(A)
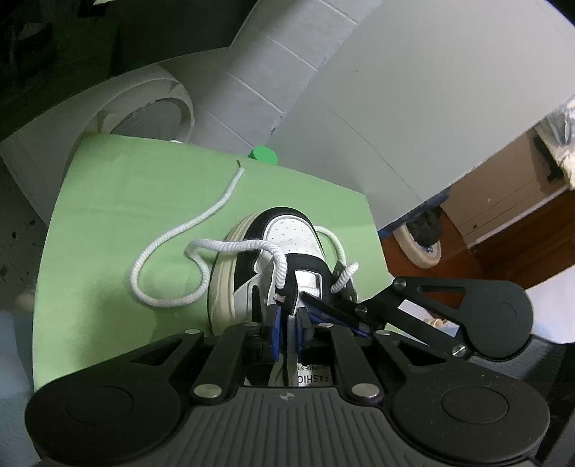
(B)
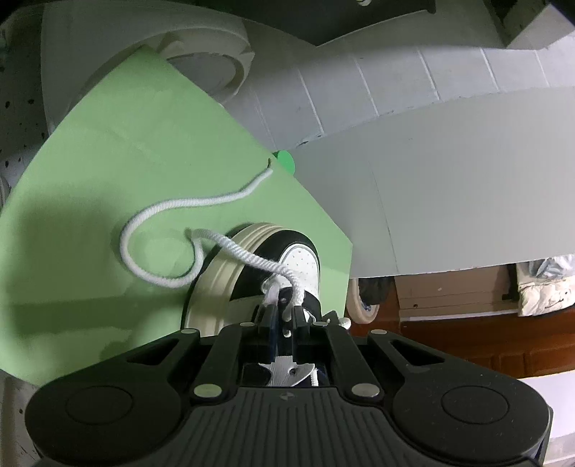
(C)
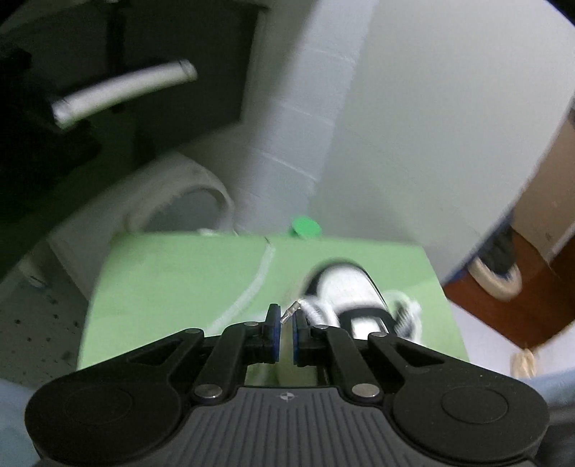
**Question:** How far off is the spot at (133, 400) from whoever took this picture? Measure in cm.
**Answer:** approx. 4.7 cm

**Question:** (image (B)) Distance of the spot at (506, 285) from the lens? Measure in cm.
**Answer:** approx. 143.5 cm

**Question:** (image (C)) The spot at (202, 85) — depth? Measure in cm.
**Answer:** approx. 27.3 cm

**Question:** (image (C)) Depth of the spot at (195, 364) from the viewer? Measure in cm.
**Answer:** approx. 8.4 cm

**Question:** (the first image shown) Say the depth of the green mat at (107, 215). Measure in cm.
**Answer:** approx. 21.4 cm

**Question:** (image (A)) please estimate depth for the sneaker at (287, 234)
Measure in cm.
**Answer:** approx. 22.7 cm

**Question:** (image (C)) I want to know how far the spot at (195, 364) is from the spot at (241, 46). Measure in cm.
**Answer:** approx. 37.4 cm

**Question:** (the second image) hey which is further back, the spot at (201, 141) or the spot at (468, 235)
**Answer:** the spot at (468, 235)

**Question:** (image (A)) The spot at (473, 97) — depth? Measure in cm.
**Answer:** approx. 26.9 cm

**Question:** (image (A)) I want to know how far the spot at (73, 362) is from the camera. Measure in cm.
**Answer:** approx. 14.9 cm

